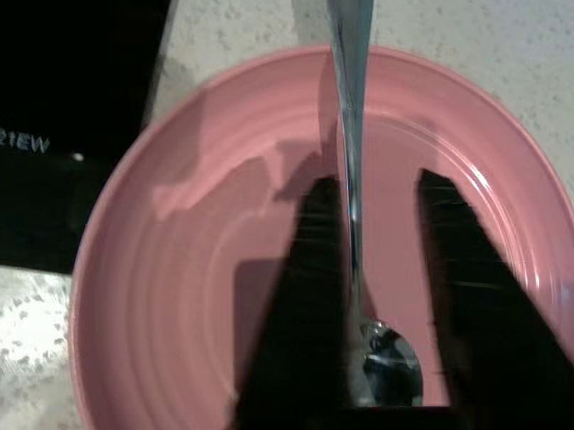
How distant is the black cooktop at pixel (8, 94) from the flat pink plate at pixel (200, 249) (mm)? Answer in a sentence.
The real-world distance between the flat pink plate at pixel (200, 249) and the black cooktop at pixel (8, 94) is approximately 88 millimetres.
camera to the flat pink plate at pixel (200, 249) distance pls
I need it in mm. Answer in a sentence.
From the lens, the flat pink plate at pixel (200, 249) is about 183 millimetres away.
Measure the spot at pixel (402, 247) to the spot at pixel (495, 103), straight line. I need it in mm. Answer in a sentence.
The spot at pixel (495, 103) lies at a distance from the spot at pixel (402, 247) of about 74 millimetres.
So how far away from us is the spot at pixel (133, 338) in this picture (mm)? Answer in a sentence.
In this image, the depth of the spot at pixel (133, 338) is roughly 173 millimetres.
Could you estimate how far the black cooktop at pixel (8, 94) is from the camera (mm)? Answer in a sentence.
Relative to the camera, the black cooktop at pixel (8, 94) sits at a depth of 176 millimetres.
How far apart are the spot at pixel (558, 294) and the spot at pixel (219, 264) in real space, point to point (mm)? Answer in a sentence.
The segment joining the spot at pixel (558, 294) and the spot at pixel (219, 264) has a length of 156 millimetres.
